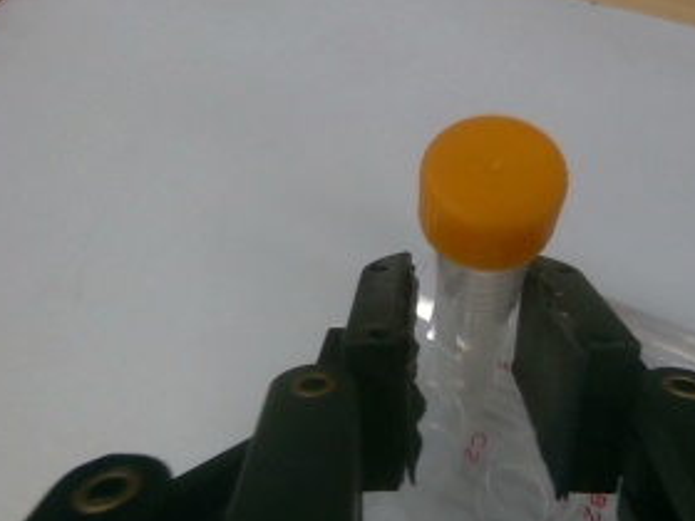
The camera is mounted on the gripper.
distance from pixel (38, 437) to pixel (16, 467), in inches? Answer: Around 0.4 inches
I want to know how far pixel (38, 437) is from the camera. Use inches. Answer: Around 7.6 inches
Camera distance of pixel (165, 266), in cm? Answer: Around 22.1 centimeters
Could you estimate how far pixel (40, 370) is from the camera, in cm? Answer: Around 20.6 centimeters
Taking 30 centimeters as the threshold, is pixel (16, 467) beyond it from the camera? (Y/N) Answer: N
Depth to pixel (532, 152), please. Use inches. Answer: Around 2.4 inches
